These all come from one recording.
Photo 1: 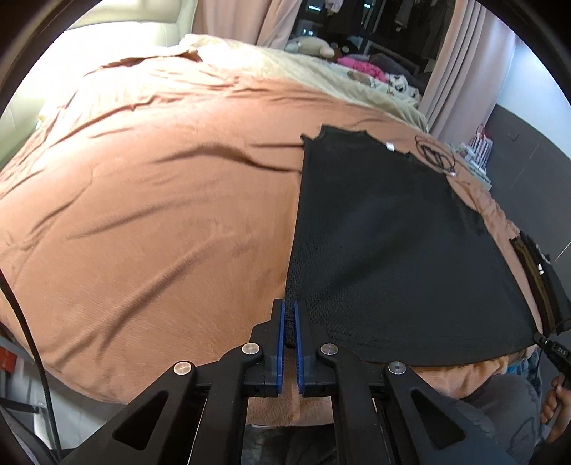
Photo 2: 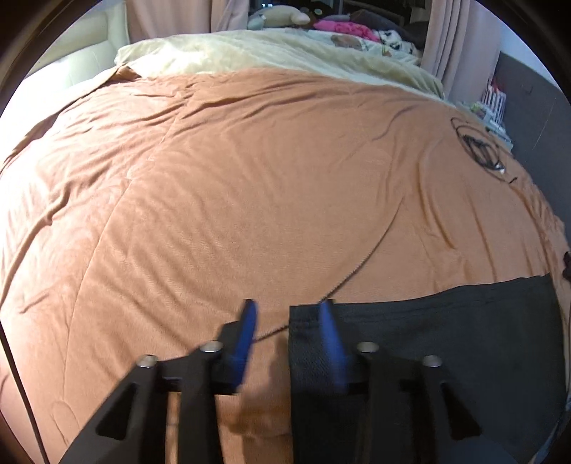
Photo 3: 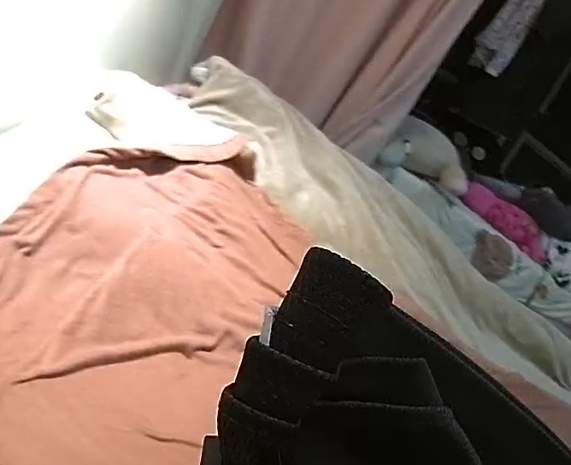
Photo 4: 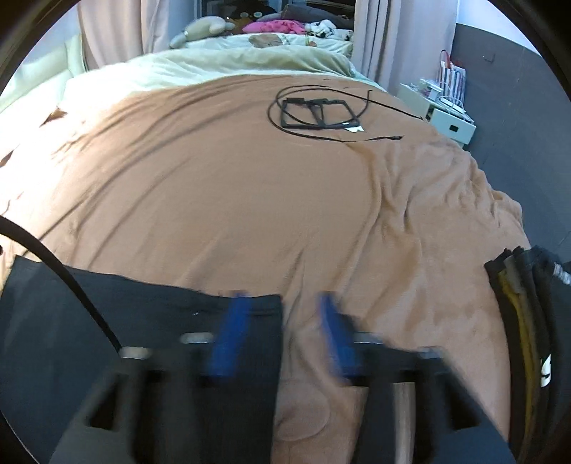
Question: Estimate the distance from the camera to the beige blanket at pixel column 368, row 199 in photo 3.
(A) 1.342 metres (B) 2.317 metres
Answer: A

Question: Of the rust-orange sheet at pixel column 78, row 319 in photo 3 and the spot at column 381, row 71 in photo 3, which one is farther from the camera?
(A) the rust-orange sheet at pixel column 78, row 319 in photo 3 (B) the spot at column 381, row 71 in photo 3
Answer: B

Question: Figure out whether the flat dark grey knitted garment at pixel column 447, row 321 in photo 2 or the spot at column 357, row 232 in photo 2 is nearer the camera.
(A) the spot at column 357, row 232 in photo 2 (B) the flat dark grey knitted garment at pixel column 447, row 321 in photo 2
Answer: B

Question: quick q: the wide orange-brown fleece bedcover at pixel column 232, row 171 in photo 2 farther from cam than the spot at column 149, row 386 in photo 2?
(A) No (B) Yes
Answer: B

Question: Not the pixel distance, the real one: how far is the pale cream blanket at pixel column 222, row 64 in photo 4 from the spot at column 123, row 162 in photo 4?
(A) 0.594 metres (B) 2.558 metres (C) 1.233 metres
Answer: A

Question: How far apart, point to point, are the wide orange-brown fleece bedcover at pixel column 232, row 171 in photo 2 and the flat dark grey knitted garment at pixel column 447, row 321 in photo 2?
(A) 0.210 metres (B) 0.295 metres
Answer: B

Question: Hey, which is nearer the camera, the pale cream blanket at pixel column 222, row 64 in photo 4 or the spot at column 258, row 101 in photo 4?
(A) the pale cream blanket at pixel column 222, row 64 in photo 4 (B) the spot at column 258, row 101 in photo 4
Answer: B

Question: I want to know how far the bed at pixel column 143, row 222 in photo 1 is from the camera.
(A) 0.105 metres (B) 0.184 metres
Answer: B

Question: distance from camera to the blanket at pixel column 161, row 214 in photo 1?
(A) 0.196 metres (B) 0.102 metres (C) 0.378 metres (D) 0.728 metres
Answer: A

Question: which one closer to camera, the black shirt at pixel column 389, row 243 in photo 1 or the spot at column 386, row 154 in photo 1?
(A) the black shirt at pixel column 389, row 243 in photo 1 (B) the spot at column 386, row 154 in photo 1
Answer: A

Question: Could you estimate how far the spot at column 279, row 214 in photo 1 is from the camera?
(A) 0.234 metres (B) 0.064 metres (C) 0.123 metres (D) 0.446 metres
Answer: A

